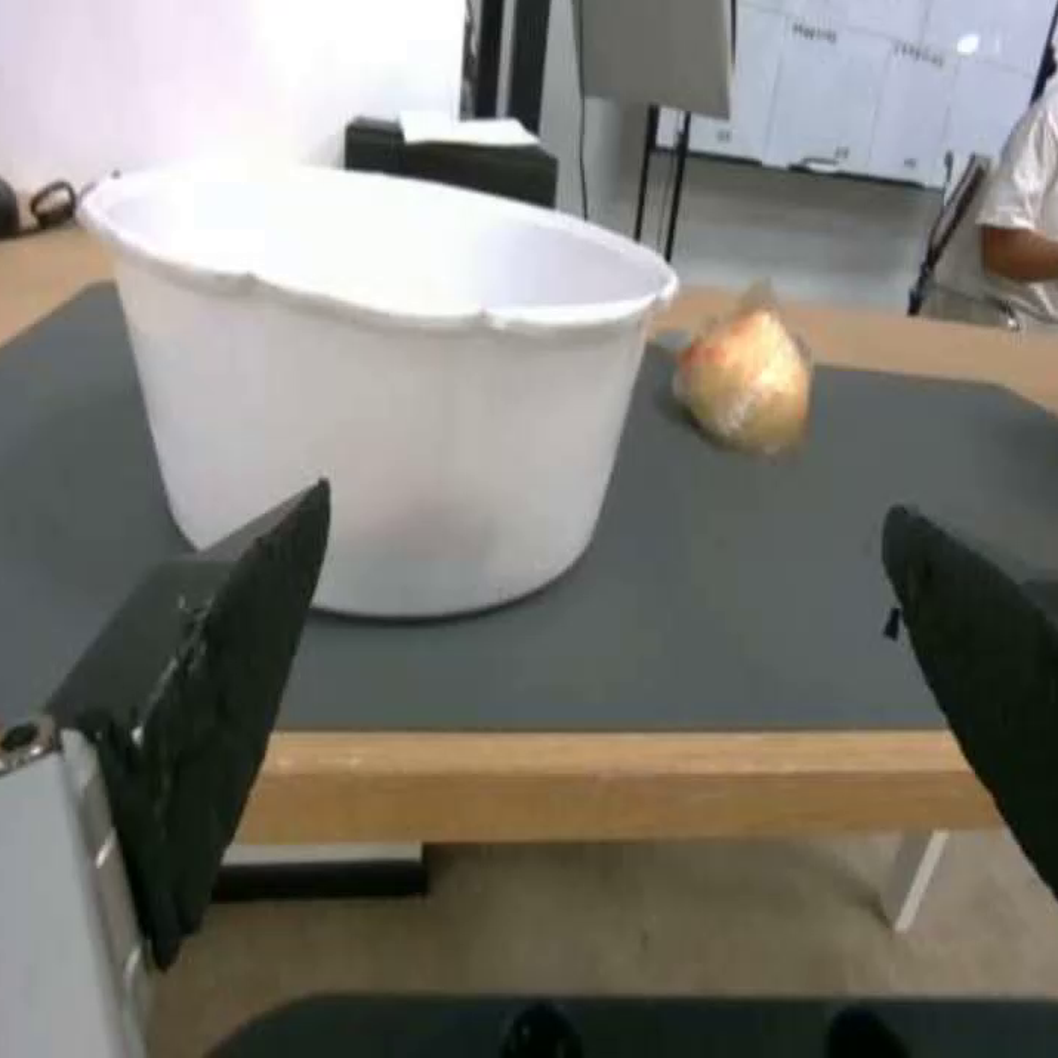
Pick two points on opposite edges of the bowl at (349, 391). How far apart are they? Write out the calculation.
True size ≈ 18.2 cm
Opposite edges: (133, 356), (621, 437)
Size in pixels = sqrt((621 - 133)^2 + (437 - 356)^2) = 495 px
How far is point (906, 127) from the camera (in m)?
3.074
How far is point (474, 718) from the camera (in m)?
0.246
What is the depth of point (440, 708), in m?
0.247
